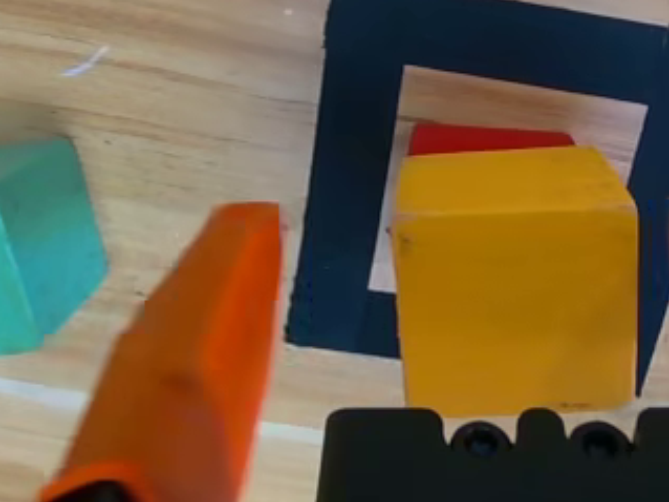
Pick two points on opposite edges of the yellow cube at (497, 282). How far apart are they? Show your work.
Real span ≈ 3.9 cm
Edge pixels: (397, 288), (636, 275)
Span in pixels = √((636 − 397)² + (288 − 275)²) = 239 px
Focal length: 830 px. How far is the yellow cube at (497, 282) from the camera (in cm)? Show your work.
Depth = focal length × real span / span in pixels = 830 × 3.9 / 239 = 13.5 cm
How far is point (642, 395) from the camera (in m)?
0.234
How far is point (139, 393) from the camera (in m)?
0.099
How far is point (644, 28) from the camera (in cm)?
20.2
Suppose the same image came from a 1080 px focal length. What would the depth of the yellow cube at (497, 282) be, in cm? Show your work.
Depth = focal length × real span / span in pixels = 1080 × 3.9 / 239 = 17.6 cm
